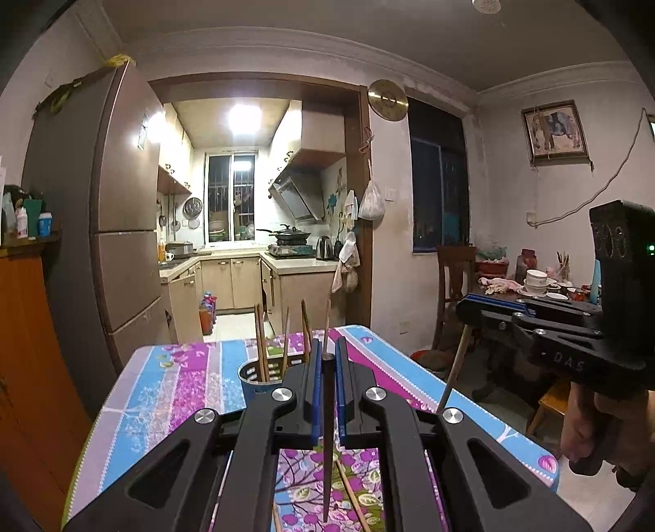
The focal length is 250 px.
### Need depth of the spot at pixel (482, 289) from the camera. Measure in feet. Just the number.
4.2

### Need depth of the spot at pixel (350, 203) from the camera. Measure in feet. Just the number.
5.5

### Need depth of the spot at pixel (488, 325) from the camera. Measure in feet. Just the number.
0.5

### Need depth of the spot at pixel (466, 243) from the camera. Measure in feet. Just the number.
7.1

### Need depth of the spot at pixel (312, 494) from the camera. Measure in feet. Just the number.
0.8

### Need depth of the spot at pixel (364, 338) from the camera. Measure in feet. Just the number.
2.5

